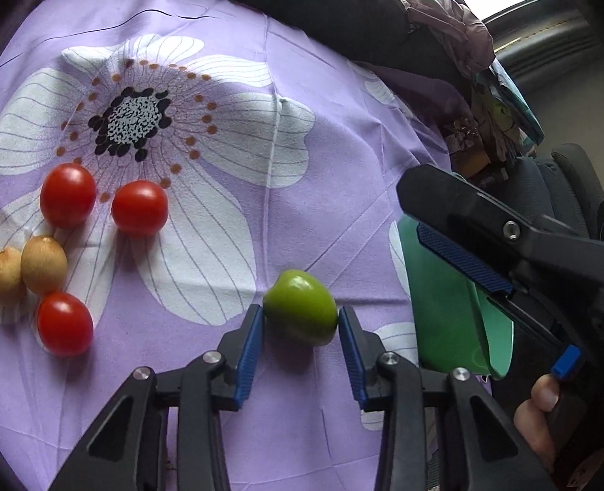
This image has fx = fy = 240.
### For this image, is the point at 277,201 less than 2.9 in away from the camera?
No.

### the camera and the point at 142,360 less than 8 in apart?
Yes.

### Distance of the green fruit from the lens in inches? Don't guess: give 'N/A' if it isn't shown.
4.3

### What is the true 3D distance from the point at 376,123 to the purple flowered cloth at 311,198 in inches? Don't guess: give 'N/A' if it isn't shown.
7.0

